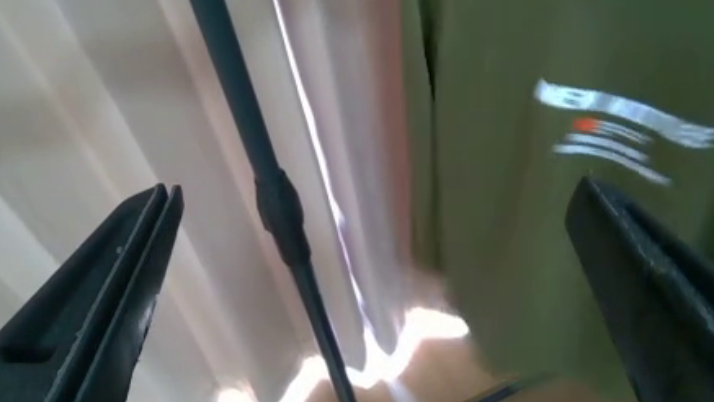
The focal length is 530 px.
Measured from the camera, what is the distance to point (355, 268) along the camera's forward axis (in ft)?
2.887

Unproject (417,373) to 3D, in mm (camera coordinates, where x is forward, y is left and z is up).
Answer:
(1113, -127, -365)

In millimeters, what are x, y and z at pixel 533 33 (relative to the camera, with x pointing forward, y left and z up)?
(430, -139, 133)

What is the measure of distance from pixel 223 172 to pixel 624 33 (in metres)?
0.478

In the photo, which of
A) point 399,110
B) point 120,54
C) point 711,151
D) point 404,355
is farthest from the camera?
point 404,355

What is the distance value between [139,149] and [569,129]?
45.8 cm

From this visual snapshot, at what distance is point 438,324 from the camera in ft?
3.721

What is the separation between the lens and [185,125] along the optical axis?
620mm

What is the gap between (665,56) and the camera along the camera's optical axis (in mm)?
385

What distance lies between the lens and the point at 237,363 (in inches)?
36.72

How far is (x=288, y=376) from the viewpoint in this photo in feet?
3.391

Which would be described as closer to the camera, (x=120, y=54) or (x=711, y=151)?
(x=711, y=151)

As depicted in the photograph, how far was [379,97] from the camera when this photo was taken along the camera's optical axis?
2.267 feet

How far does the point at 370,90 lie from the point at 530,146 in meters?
0.247

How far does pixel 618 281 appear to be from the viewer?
161 millimetres

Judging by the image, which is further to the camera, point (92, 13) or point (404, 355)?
point (404, 355)

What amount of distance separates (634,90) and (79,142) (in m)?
0.550

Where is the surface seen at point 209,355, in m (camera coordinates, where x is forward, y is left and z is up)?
(0.907, 0.259, -0.271)

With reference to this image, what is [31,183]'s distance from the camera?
0.583 meters

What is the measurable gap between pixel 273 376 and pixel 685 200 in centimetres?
77.9

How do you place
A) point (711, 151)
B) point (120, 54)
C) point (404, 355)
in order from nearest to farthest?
point (711, 151) < point (120, 54) < point (404, 355)

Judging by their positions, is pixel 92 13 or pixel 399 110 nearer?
pixel 92 13

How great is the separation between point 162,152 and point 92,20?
16.8 centimetres
